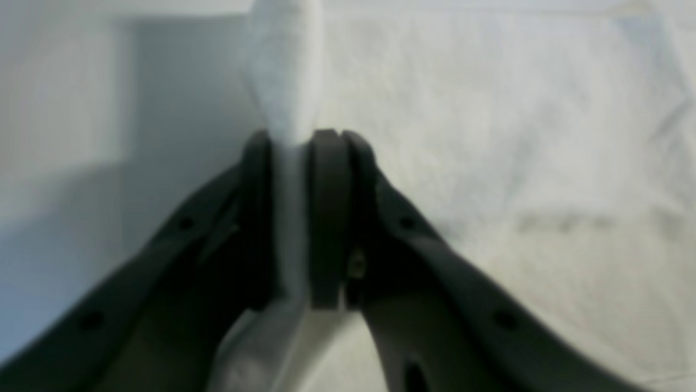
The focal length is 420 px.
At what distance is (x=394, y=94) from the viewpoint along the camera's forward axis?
147mm

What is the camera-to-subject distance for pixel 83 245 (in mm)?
99

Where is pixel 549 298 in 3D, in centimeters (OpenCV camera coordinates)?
(7.3, 3.8, 16.4)

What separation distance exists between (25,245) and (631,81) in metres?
0.233

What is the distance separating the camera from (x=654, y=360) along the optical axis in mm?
180

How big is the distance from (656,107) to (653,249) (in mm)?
63

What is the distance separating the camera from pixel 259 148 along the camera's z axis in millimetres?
98

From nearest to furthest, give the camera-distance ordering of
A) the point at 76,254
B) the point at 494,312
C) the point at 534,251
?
the point at 494,312
the point at 76,254
the point at 534,251

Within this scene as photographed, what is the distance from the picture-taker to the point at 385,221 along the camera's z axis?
0.087 m

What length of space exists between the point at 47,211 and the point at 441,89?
130 mm

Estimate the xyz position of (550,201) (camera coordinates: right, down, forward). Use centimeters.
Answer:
(7.6, 0.2, 16.7)

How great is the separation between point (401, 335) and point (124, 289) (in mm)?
52

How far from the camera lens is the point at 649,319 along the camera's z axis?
18.2 centimetres

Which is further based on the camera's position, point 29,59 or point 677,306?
point 677,306

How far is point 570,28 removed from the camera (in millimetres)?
184

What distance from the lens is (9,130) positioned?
3.74 inches

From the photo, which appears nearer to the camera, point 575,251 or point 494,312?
point 494,312

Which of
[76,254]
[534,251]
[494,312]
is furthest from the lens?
[534,251]

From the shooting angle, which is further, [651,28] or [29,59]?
[651,28]

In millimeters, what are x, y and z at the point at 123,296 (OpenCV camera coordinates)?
(-35, 16, 62)

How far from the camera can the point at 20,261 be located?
9.3 cm

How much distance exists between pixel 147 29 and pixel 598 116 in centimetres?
17.6

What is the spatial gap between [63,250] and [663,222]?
22.3 centimetres
